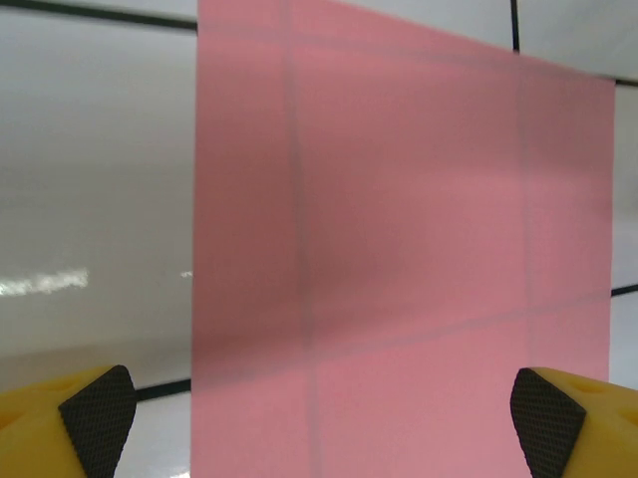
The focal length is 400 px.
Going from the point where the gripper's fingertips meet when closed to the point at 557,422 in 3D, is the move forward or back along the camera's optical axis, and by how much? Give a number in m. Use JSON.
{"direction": "back", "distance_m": 0.017}

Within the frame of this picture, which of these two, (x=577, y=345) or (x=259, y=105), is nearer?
(x=259, y=105)

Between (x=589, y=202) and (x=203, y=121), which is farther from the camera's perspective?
(x=589, y=202)

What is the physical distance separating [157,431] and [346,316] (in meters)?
0.064

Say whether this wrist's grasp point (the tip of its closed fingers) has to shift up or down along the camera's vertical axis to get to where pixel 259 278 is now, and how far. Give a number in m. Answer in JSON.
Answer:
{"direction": "up", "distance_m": 0.023}

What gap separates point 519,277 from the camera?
16.1 cm

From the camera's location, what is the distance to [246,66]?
0.115m

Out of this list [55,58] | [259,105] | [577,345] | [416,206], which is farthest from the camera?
[577,345]

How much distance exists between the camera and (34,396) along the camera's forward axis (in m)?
0.074

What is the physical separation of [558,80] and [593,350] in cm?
12.4

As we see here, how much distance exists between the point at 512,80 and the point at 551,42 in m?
0.031

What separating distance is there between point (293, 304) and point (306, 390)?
2.8 centimetres

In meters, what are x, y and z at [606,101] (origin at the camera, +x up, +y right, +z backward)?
(0.066, 0.136, -0.183)

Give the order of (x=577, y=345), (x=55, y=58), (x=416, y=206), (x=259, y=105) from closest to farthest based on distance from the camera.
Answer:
(x=55, y=58), (x=259, y=105), (x=416, y=206), (x=577, y=345)

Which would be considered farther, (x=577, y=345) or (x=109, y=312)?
(x=577, y=345)

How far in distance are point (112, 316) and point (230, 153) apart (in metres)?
0.054

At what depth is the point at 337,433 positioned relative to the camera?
0.129m

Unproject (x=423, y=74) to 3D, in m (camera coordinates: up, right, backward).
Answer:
(0.060, 0.038, -0.141)

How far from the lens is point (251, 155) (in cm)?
11.6

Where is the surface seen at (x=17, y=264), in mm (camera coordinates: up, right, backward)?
(-6, -72, -94)

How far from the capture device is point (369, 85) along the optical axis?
13.2 centimetres

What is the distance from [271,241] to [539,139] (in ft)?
0.410

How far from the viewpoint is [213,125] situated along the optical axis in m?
0.112

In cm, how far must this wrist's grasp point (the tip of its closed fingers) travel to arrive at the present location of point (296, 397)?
3.4

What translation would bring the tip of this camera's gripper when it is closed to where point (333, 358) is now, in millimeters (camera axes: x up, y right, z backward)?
(-4, 4, -34)

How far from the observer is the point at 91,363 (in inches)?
3.94

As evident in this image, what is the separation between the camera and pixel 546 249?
0.168m
